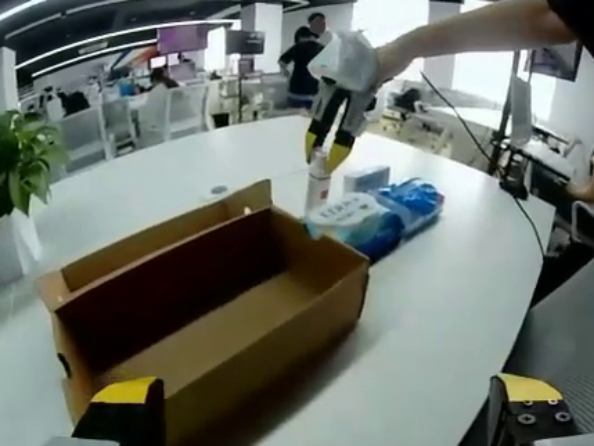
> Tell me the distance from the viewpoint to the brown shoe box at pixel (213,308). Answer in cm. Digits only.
33.4
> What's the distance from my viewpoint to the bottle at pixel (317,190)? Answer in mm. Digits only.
448
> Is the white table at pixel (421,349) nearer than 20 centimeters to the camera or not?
no
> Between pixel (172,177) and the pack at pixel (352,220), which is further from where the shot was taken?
pixel (172,177)
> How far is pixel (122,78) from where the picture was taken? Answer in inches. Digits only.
192.4
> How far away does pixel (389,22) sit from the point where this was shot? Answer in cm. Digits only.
443.0
